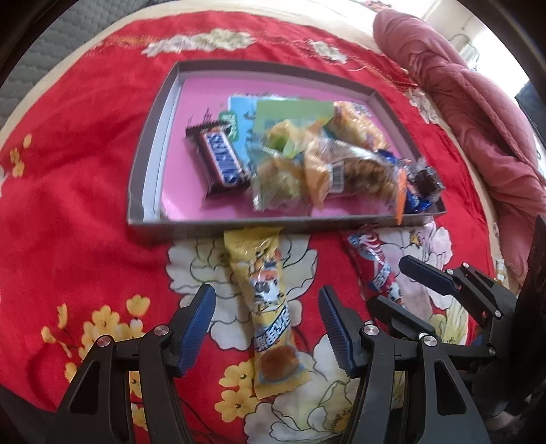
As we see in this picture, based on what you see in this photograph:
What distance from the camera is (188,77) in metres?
0.200

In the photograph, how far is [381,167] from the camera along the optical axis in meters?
0.148

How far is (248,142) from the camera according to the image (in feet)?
0.593

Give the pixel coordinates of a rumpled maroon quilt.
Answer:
(471, 102)

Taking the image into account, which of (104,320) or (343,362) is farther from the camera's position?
(104,320)

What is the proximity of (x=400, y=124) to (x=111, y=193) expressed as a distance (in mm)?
349

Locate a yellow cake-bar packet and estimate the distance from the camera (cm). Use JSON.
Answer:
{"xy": [264, 307], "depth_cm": 11.9}

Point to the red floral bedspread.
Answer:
(85, 205)

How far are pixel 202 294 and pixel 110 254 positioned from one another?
0.247 feet

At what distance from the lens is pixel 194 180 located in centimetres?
15.4

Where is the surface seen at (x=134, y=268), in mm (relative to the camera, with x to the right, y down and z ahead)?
(-89, 23, 118)

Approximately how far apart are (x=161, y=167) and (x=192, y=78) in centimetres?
15.3

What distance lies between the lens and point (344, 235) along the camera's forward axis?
6.52 inches

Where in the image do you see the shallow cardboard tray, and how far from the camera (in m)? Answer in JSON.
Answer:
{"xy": [143, 171], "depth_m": 0.131}

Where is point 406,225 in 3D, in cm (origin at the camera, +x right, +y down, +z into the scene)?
(14.7, -0.9, 19.1)

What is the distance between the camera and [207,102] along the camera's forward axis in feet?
0.631

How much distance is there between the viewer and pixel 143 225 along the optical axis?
10.7cm

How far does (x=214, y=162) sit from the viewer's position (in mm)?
144

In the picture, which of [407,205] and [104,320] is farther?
[407,205]

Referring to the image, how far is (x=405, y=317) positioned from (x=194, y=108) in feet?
0.865

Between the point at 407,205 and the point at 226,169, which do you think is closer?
the point at 226,169
